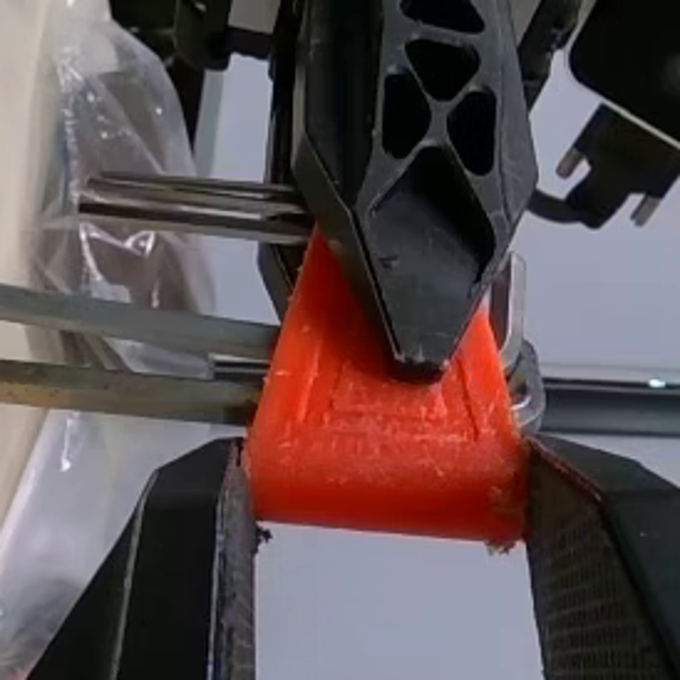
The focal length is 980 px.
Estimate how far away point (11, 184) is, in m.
0.52
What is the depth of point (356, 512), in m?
0.10
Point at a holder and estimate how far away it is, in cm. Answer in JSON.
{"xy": [378, 430], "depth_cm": 9.8}
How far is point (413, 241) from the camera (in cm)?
10.4
